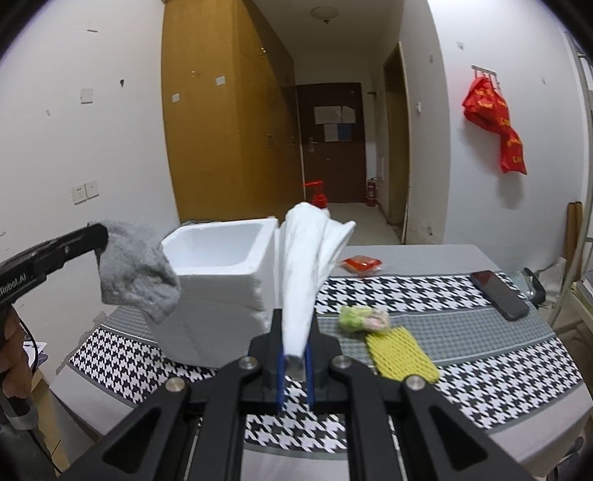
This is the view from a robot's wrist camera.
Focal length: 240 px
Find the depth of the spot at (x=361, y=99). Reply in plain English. Approximately 128.9 inches.
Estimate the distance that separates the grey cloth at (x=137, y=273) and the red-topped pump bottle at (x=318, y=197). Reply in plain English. It's about 14.2 inches.
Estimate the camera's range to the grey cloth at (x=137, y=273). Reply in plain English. Roughly 6.5 inches.
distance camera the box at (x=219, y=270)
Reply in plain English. The box at (x=219, y=270) sits about 9.2 inches away.
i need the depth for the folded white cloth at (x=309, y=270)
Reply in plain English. Roughly 4.7 inches.
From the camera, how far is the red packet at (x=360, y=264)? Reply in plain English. It's roughly 19.6 inches from the lens.
